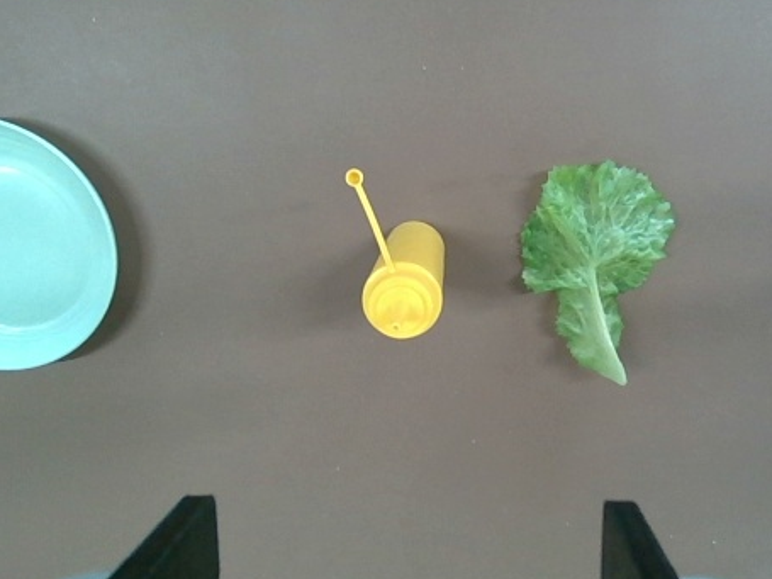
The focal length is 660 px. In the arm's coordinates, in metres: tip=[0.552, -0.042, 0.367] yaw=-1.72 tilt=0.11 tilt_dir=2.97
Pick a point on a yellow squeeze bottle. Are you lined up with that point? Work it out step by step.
Yellow squeeze bottle: pixel (402, 279)
Going straight down, the gripper lands at: (437, 293)
Error right in the image ≈ -0.020 m
Error up in the image ≈ 0.010 m
Image right, in the arm's axes = (cos(yaw), sin(yaw)) = (cos(-1.72), sin(-1.72)) = (-0.149, -0.989)
Image up, in the arm's axes = (-sin(yaw), cos(yaw)) = (0.989, -0.149)
Move = error right × image right + error up × image up = -0.020 × (-0.149, -0.989) + 0.010 × (0.989, -0.149) = (0.013, 0.018) m
New position = tip + move = (0.552, -0.042) + (0.013, 0.018) = (0.565, -0.024) m
Length of the move = √(0.013² + 0.018²) = 0.022 m
Lined up (within 0.02 m)? 0.022 ≥ 0.02, so no
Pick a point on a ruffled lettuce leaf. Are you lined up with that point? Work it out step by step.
Ruffled lettuce leaf: pixel (596, 257)
Going straight down, the gripper lands at: (437, 293)
Error right in the image ≈ 0.119 m
Error up in the image ≈ -0.004 m
Image right, in the arm's axes = (cos(yaw), sin(yaw)) = (cos(-1.72), sin(-1.72)) = (-0.149, -0.989)
Image up, in the arm's axes = (-sin(yaw), cos(yaw)) = (0.989, -0.149)
Move = error right × image right + error up × image up = 0.119 × (-0.149, -0.989) + (-0.004) × (0.989, -0.149) = (-0.022, -0.117) m
New position = tip + move = (0.552, -0.042) + (-0.022, -0.117) = (0.530, -0.159) m
Length of the move = √((-0.022)² + (-0.117)²) = 0.119 m
Lined up (within 0.02 m)? 0.119 ≥ 0.02, so no
